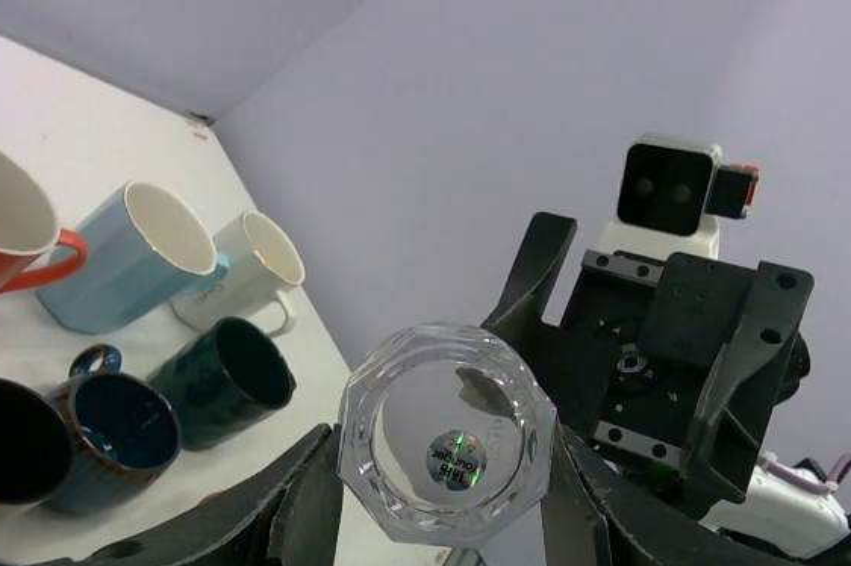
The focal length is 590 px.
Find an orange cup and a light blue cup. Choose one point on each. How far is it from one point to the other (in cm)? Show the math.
Orange cup: at (20, 230), depth ~ 34.2 cm
Light blue cup: at (152, 250), depth ~ 40.3 cm
Gap in the image plane ~ 4.4 cm
Depth gap = 40.3 - 34.2 = 6.1 cm
Distance = sqrt(gap in the image plane**2 + depth gap**2) = sqrt(4.4**2 + 6.1**2) = 7.5 cm
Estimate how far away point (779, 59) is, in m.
0.738
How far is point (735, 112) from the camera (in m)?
0.757
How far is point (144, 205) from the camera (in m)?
0.436
